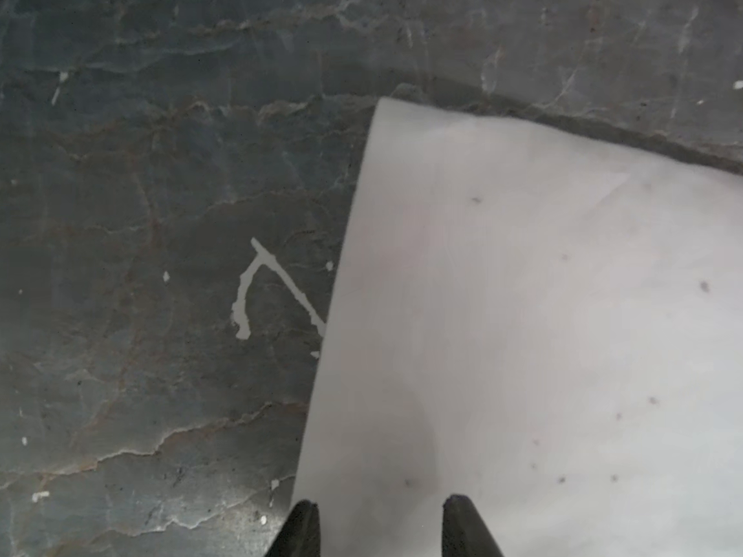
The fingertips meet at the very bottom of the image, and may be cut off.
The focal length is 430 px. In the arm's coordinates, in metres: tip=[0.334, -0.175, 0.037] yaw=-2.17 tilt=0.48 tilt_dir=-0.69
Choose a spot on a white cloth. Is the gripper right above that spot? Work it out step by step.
White cloth: pixel (690, 360)
Going straight down, the gripper lands at: (372, 494)
Gap right in the picture ≈ 0.081 m
Gap up in the picture ≈ 0.034 m
Picture right, in the arm's axes = (cos(yaw), sin(yaw)) = (cos(-2.17), sin(-2.17)) = (-0.564, -0.826)
Picture up, in the arm's axes = (-sin(yaw), cos(yaw)) = (0.826, -0.564)
Move = gap right * picture right + gap up * picture up = 0.081 * (-0.564, -0.826) + 0.034 * (0.826, -0.564) = (-0.018, -0.086) m
Goal = tip + move = (0.334, -0.175) + (-0.018, -0.086) = (0.316, -0.261) m
Length of the move = sqrt((-0.018)^2 + (-0.086)^2) = 0.088 m
Lined up (within 0.02 m)? 0.088 >= 0.02, so no
